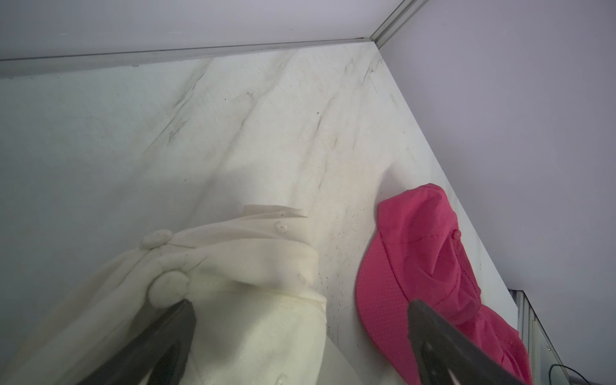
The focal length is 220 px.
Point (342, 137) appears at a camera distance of 0.341 metres.
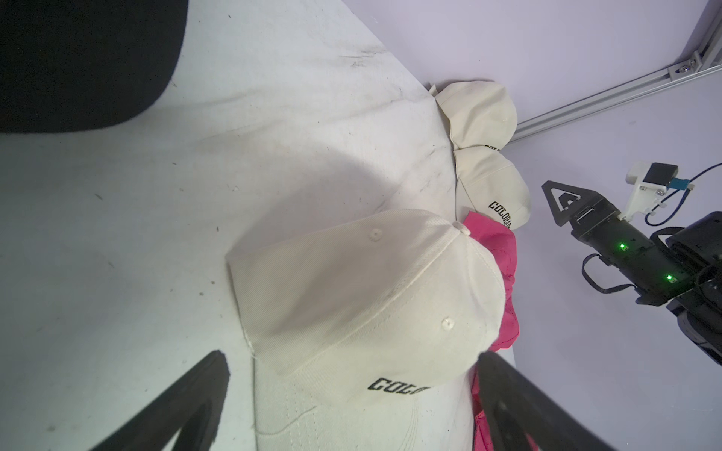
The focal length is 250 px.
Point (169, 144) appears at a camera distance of 0.134 metres.
